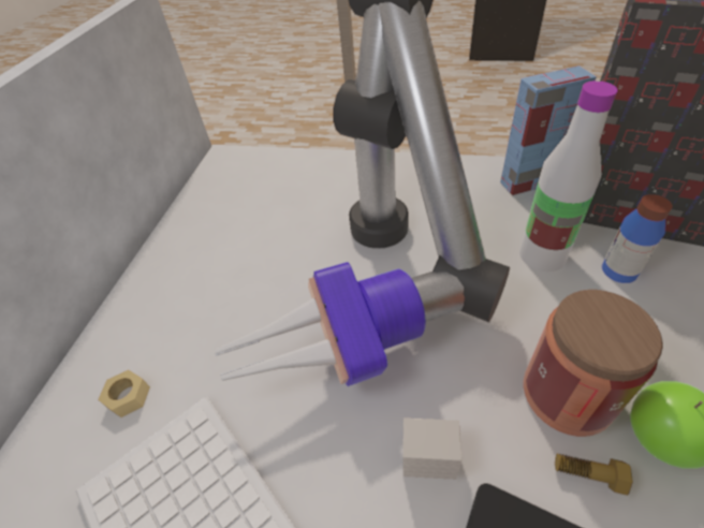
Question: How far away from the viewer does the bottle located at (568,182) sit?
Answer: around 44.4 centimeters

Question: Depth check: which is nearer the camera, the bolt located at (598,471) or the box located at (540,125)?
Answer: the bolt

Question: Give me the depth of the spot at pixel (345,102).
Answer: around 46.9 centimeters

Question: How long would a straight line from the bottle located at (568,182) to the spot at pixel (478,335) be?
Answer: around 19.3 centimeters

